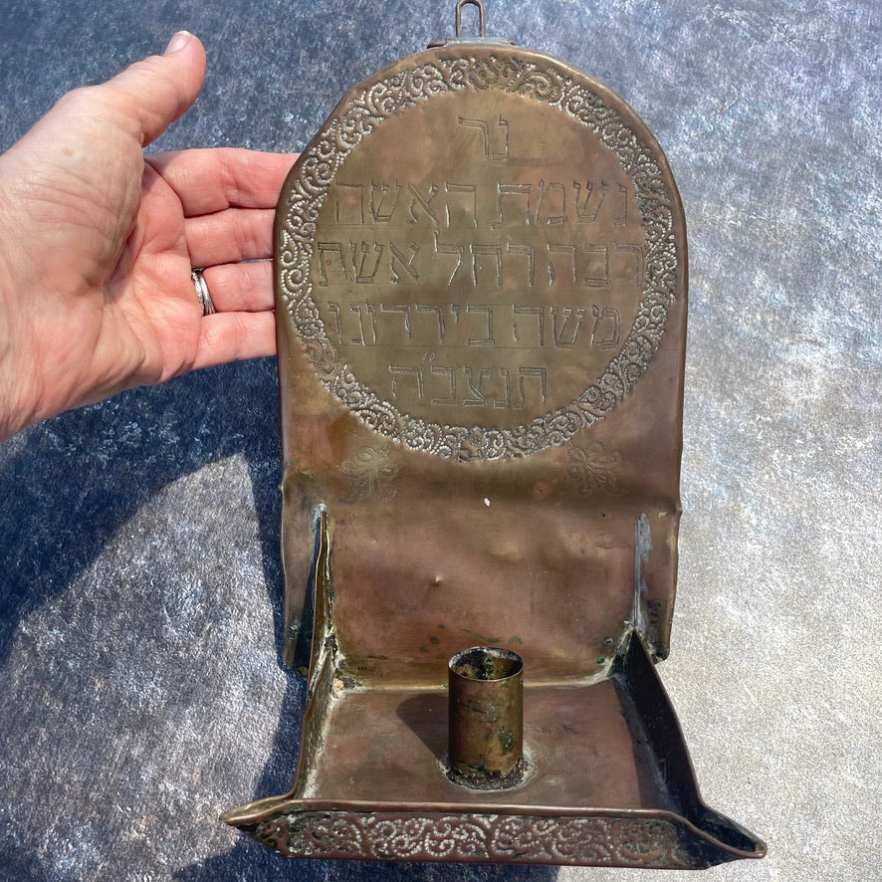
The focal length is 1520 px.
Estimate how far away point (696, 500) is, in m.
0.57
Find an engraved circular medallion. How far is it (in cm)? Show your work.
Location: (479, 252)
Edge pixels: (449, 455), (509, 52)
Size in the image = √((509 − 449)² + (455 − 52)²) = 407 px
Physical size ≈ 13.8 cm
Distance from the camera = focal length × physical size ÷ size in the image = 1520 × 13.8 ÷ 407 = 51.5 cm
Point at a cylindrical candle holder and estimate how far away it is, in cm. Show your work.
Location: (486, 717)
Edge pixels: (485, 646), (487, 787)
Size in the image = √((487 − 485)² + (787 − 646)²) = 141 px
Physical size ≈ 4.4 cm
Distance from the camera = focal length × physical size ÷ size in the image = 1520 × 4.4 ÷ 141 = 47.4 cm
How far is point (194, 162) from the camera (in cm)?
56.6
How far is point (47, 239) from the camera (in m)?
0.50
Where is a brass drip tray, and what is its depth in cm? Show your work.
Location: (539, 819)
Edge pixels: (224, 815), (762, 843)
Size in the image = √((762 − 224)² + (843 − 815)²) = 539 px
Physical size ≈ 16.8 cm
Distance from the camera = focal length × physical size ÷ size in the image = 1520 × 16.8 ÷ 539 = 47.4 cm
